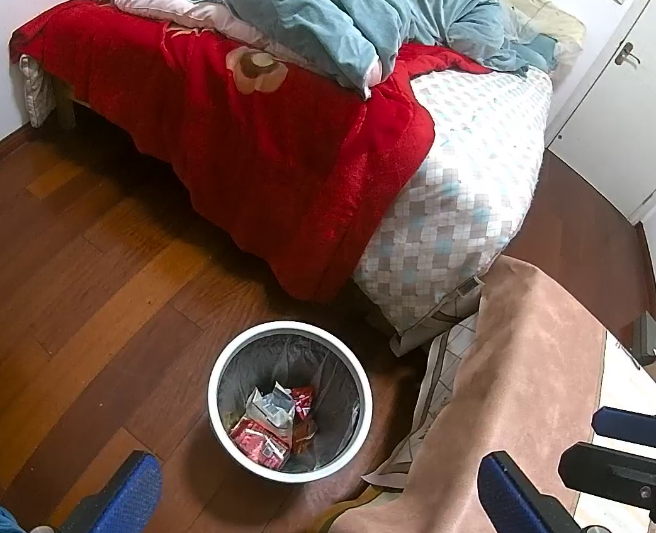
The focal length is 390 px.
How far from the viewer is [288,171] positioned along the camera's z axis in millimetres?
718

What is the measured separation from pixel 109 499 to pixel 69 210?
1.150m

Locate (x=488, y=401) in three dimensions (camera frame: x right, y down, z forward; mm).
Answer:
(212, 167, 449)

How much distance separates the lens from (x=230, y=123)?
0.723 m

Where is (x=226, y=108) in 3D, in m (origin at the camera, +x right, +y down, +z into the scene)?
(-0.196, -0.322, 0.711)

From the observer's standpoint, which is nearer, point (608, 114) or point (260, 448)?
point (260, 448)

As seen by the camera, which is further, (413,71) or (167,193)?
(167,193)

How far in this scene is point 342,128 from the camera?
2.099ft

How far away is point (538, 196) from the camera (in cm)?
177.6

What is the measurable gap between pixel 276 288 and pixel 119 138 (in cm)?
83.2

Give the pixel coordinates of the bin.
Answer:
(223, 399)

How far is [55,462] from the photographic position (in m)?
0.564

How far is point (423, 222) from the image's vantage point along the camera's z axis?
661 mm

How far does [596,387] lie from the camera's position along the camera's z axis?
0.497m

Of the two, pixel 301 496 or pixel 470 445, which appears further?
pixel 301 496

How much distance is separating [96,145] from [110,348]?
0.798 meters

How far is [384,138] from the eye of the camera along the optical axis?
0.626 m

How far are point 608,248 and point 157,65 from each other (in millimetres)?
2238
